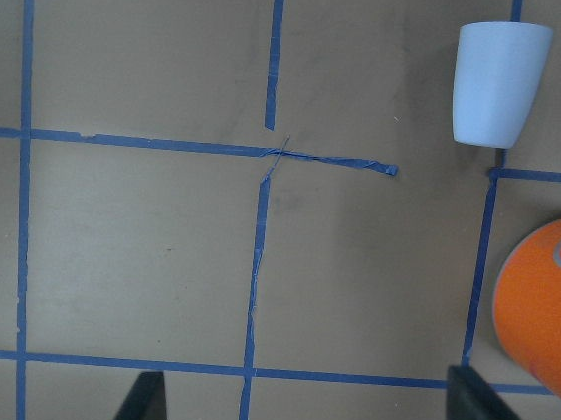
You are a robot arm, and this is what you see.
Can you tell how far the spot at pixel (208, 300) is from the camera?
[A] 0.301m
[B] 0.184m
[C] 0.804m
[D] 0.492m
[D] 0.492m
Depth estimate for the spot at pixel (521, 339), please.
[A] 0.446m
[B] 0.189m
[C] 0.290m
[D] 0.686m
[A] 0.446m
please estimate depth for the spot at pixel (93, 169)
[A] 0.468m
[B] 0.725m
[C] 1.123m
[A] 0.468m
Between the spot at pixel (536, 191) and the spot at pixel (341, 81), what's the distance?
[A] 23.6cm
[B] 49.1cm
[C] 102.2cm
[A] 23.6cm
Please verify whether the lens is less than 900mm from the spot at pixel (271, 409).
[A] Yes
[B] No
[A] Yes
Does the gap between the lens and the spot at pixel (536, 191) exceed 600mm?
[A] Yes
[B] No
[B] No
